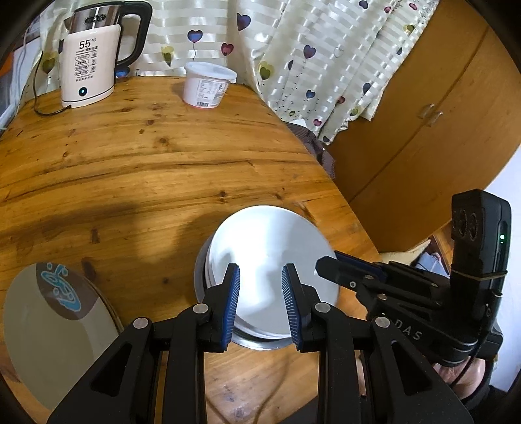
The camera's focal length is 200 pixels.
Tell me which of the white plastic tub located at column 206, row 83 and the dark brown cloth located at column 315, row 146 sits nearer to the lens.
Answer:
The white plastic tub
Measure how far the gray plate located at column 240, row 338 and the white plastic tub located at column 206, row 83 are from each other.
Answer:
418 mm
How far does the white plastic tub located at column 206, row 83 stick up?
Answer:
91 mm
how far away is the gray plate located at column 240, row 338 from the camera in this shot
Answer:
135 mm
